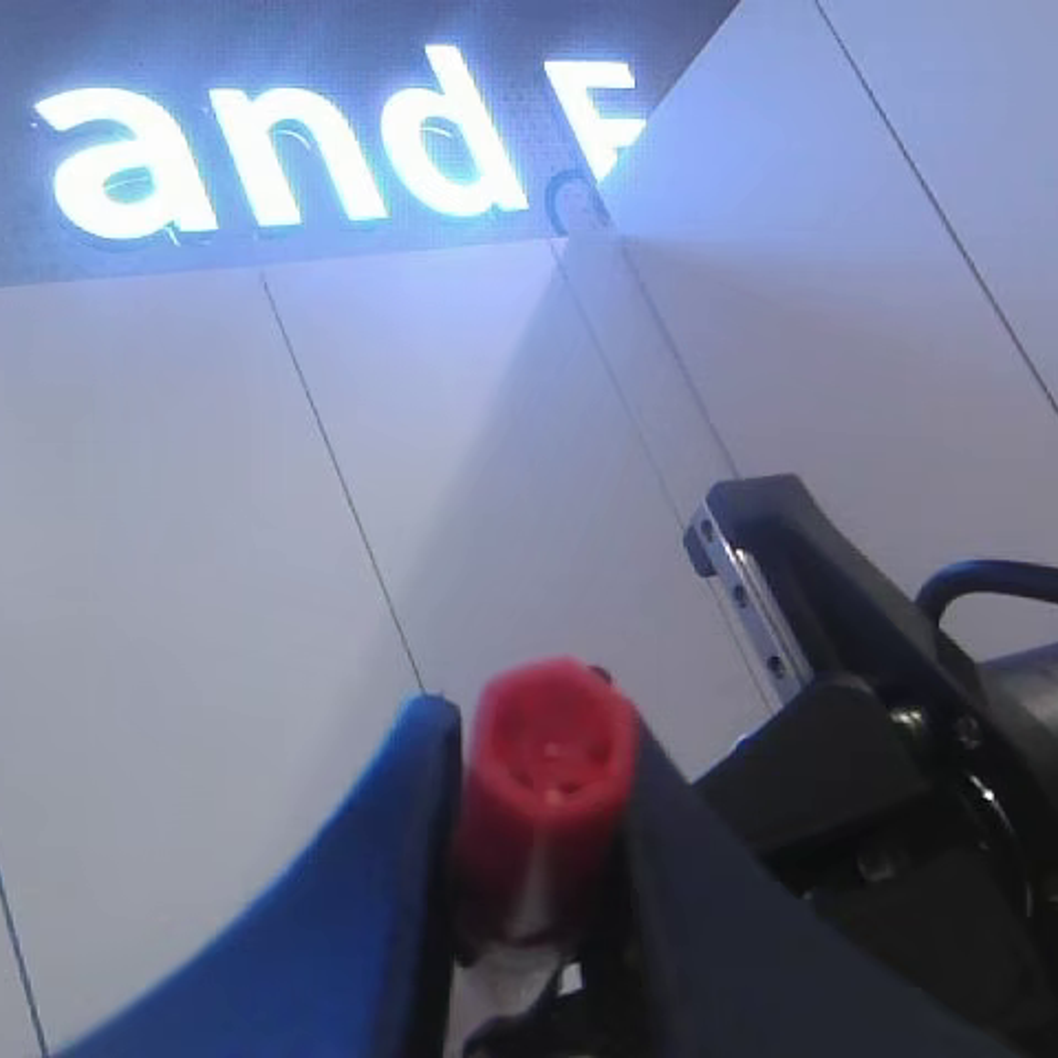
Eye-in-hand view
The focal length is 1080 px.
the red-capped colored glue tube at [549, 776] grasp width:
1.2 centimetres
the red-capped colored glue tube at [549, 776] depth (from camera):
7.9 centimetres
